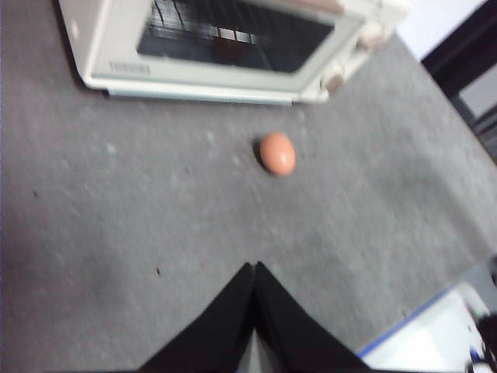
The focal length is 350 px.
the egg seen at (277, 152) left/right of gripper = right
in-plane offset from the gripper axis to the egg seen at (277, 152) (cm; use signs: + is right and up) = (2.8, -4.4)
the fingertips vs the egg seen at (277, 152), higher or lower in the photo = lower
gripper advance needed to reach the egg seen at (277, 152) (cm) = 32.8
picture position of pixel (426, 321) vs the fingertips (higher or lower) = lower
